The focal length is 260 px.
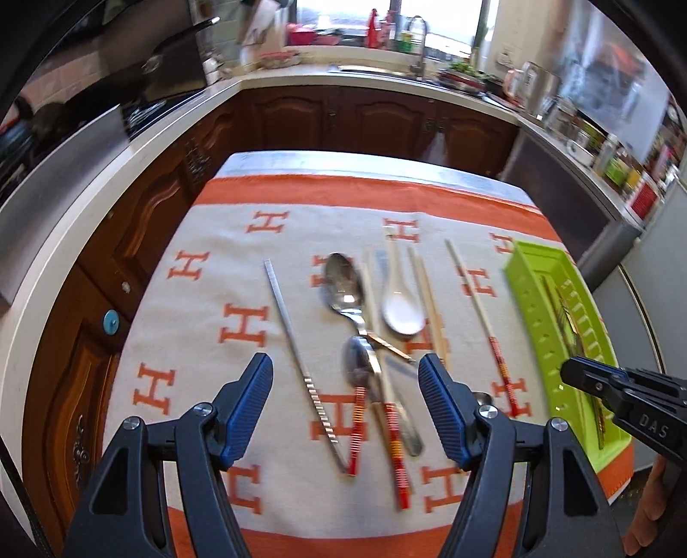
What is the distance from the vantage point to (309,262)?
0.952 feet

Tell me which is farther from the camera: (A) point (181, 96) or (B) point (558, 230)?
(B) point (558, 230)

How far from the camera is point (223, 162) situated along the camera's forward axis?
69.5 centimetres

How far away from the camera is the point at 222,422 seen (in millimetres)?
69

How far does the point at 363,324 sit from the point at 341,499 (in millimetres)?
158

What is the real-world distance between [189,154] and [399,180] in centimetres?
47.6

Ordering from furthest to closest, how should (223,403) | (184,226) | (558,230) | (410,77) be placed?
(410,77) > (558,230) > (184,226) > (223,403)

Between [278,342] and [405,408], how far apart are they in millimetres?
126

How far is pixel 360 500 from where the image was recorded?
0.511 feet

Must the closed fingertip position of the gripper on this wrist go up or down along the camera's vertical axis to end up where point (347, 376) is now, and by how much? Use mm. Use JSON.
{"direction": "down", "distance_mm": 38}

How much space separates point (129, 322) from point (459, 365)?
482 mm

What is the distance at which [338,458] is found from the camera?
0.176 metres

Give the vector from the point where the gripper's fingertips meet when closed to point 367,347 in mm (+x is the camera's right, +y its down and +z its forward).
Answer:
(23, 14, 94)

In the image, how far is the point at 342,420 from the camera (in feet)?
0.641

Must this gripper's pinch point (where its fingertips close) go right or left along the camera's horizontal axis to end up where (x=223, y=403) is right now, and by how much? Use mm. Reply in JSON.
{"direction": "left", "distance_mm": 40}

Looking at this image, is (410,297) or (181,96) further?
(181,96)

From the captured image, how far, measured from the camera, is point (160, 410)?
17.8 centimetres

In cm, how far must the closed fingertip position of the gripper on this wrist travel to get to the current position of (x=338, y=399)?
9.3

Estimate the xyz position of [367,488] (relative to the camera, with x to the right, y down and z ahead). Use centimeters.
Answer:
(2.0, 15.2, 16.2)

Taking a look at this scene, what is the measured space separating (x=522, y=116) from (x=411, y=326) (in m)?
1.224

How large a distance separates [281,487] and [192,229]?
1.057ft

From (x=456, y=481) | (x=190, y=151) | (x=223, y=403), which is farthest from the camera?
(x=190, y=151)

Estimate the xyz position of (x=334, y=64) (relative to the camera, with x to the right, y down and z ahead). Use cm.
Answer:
(-3.8, -112.2, 94.8)

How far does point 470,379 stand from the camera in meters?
0.222

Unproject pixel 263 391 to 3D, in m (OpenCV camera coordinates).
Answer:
(-0.033, 0.042, 0.102)

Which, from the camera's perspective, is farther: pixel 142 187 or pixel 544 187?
pixel 544 187

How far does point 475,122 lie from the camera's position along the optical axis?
0.786 m
